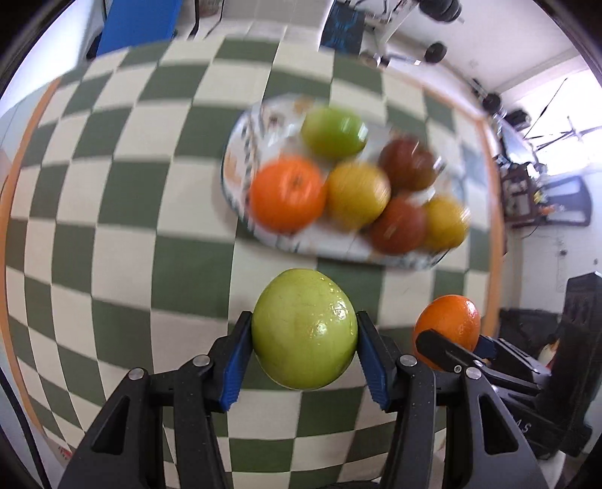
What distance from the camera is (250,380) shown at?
201 millimetres

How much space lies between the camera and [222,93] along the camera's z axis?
7.96 inches

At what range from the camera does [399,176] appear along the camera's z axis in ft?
0.669

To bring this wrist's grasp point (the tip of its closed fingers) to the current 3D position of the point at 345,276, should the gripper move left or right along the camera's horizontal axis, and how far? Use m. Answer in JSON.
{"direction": "right", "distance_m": 0.043}

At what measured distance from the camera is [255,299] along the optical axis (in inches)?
8.09

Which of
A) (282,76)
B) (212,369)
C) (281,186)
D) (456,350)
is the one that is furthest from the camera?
(282,76)

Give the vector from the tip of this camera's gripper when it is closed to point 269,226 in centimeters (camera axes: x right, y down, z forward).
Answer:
(-2.5, -5.6, 4.4)

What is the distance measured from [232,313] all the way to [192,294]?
0.041 meters

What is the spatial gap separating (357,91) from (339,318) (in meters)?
0.289

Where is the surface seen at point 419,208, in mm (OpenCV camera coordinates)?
(107, -42, 189)

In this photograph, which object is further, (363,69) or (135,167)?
(363,69)

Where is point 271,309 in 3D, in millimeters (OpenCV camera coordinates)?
(-13, 23, 95)

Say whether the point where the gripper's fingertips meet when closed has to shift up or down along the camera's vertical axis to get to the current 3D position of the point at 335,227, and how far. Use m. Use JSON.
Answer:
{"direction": "up", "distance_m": 0.060}

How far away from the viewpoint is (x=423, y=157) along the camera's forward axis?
0.610 ft

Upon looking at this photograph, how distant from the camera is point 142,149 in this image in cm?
18.0

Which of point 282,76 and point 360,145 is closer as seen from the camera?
point 360,145

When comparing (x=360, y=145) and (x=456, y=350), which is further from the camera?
(x=360, y=145)

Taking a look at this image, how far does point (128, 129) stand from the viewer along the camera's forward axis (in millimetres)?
175

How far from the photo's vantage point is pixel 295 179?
15.9cm

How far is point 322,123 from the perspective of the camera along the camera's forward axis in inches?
6.85

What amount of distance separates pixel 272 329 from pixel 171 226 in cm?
15.6

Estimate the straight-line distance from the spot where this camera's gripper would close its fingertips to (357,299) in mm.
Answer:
116

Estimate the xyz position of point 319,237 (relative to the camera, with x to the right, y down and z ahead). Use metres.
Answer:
(0.015, -0.014, 0.203)

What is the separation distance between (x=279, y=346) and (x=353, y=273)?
0.154m

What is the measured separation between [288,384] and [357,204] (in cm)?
13.9

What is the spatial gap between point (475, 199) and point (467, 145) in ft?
0.342

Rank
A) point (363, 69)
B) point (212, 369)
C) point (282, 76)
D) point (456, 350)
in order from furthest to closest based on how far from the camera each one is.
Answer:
point (363, 69) → point (282, 76) → point (456, 350) → point (212, 369)
